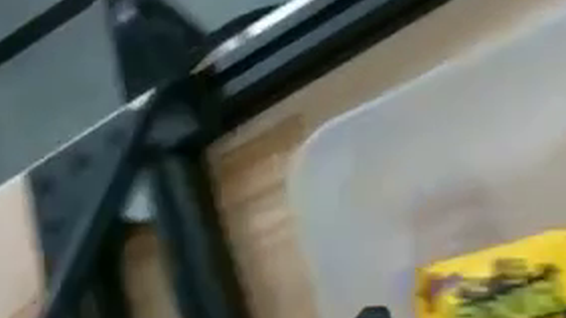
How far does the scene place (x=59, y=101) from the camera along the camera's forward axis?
1681 mm

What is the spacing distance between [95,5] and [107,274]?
1.528m

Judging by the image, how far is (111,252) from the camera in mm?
288

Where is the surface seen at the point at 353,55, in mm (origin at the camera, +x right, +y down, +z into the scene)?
(29, -42, 268)

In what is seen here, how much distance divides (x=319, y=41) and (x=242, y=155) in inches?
2.29

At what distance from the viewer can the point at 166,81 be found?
0.277m

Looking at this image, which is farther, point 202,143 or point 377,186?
point 202,143

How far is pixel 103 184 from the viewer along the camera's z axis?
0.924ft

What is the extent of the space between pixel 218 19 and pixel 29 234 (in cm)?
122.0

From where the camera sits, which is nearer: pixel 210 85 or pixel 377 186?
pixel 377 186

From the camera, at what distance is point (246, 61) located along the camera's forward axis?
278 mm

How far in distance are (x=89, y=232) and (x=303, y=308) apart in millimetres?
93

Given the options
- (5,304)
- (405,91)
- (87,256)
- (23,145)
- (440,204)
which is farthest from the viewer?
(23,145)

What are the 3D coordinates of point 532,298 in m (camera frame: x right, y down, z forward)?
(0.073, 0.041, 0.180)

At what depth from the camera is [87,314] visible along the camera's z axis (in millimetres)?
275

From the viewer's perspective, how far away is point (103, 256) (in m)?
0.287

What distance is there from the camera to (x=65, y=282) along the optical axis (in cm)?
27.9

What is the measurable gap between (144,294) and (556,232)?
6.77 inches

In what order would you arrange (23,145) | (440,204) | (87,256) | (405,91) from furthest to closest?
1. (23,145)
2. (87,256)
3. (405,91)
4. (440,204)

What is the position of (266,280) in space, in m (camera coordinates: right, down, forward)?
(-0.006, 0.048, 0.261)

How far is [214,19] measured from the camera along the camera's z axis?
1.506 meters

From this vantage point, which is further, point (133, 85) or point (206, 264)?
point (133, 85)

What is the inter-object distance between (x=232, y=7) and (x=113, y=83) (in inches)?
13.11
